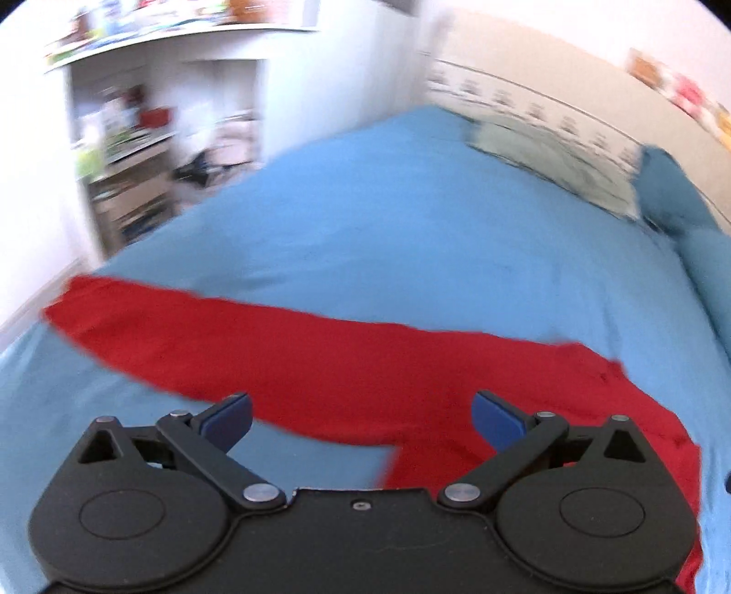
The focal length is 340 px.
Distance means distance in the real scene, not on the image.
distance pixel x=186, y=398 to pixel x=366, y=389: 16 cm.
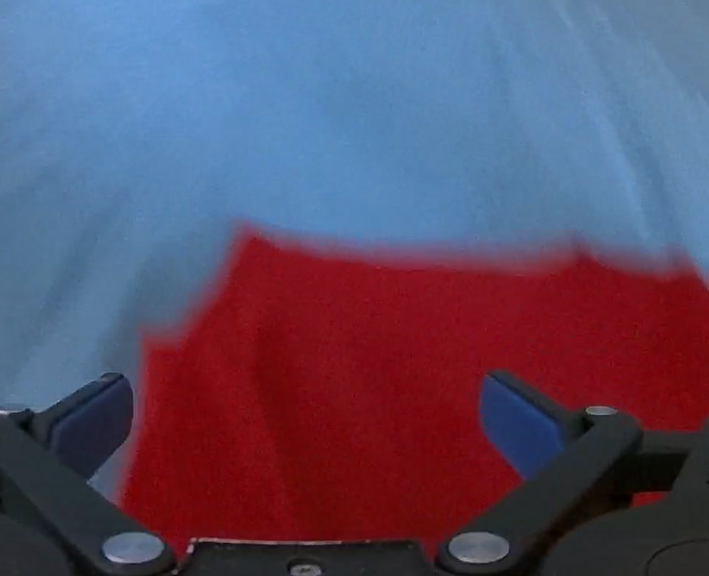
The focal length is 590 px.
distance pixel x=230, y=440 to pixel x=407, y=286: 11 cm.
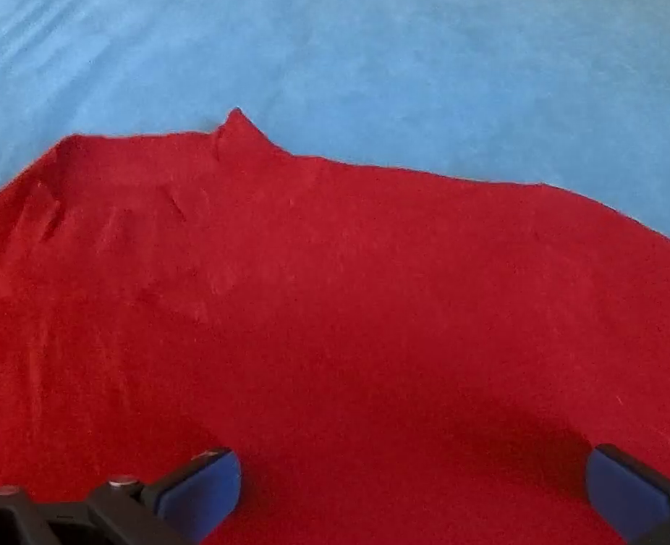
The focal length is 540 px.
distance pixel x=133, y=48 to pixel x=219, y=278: 24 cm.
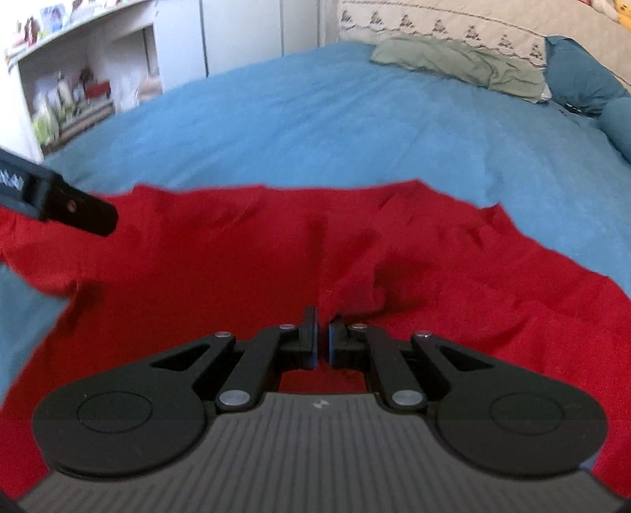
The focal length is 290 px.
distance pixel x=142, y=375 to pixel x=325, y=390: 10 cm.
